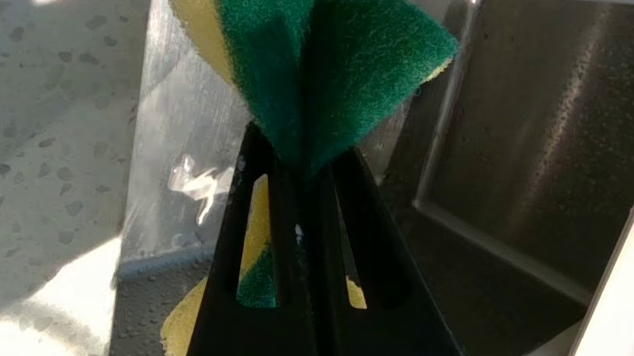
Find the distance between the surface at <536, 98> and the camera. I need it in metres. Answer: 0.556 metres
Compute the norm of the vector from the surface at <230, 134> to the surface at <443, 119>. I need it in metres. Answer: 0.266 metres
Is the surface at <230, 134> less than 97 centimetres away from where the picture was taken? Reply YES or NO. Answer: YES
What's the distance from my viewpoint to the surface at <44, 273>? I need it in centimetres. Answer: 11.8 centimetres
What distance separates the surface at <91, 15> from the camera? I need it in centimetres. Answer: 10.4 centimetres
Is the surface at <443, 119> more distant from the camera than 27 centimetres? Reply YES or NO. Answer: YES
